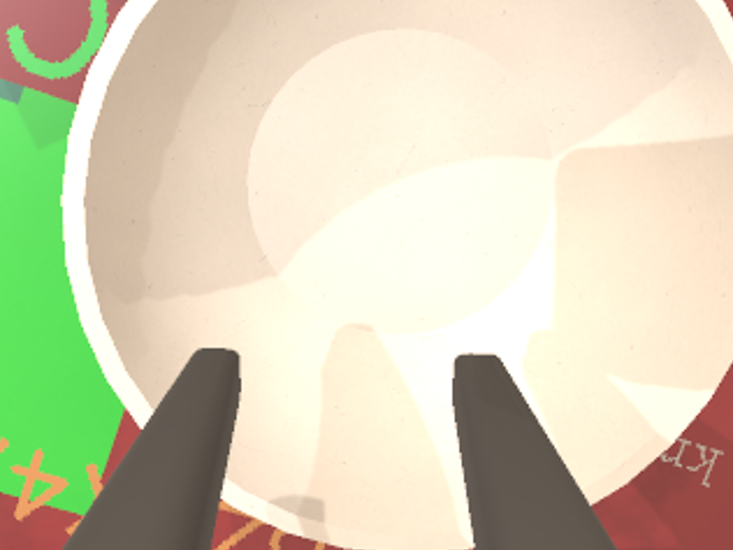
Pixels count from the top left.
Input: what is distance of the surface at (x=414, y=223) to the camera
Output: 6.6 inches.
Input: How far does the bowl at pixel (x=421, y=182) lie from the point of view of this shot?
Output: 6.5 inches.
Input: Depth reading at the surface at (x=676, y=163)?
Output: 6.0 inches.
Input: If you stretched a string from the bowl at pixel (x=421, y=182) straight to the surface at (x=414, y=223), how long would it be?
Output: 0.3 inches.
Input: Hey, which is nearer the camera, the surface at (x=652, y=17) or the surface at (x=325, y=265)?
Output: The surface at (x=652, y=17).
Input: depth of the surface at (x=608, y=386)
Output: 6.3 inches.
